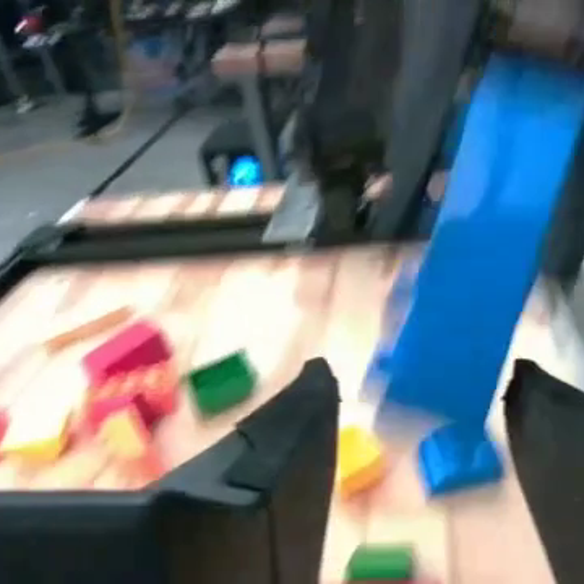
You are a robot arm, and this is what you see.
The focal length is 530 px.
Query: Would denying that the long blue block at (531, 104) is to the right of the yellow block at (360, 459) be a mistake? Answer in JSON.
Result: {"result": "yes"}
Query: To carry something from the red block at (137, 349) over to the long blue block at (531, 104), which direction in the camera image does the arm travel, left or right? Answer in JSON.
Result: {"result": "right"}
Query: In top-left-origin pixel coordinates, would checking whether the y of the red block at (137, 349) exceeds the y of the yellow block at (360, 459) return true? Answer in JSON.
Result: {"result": "no"}
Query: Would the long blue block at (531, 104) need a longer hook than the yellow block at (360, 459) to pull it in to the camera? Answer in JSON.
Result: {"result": "no"}
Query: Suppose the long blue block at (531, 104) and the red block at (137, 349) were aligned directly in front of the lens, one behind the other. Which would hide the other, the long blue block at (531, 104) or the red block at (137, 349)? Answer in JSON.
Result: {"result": "the long blue block"}
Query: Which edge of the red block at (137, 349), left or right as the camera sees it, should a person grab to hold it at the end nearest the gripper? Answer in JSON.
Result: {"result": "right"}
